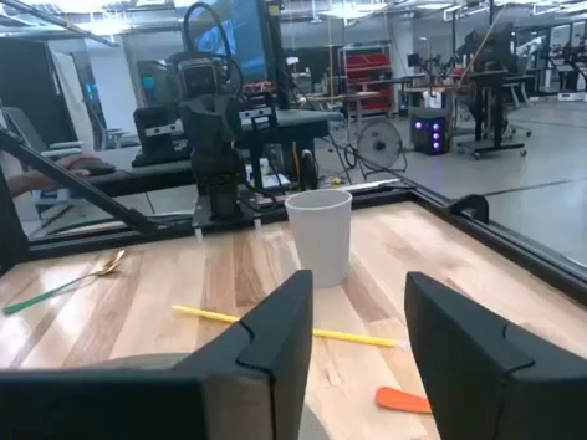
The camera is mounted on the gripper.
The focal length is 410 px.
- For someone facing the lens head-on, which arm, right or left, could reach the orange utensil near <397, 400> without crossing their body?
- left
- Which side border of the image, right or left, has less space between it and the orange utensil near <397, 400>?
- right
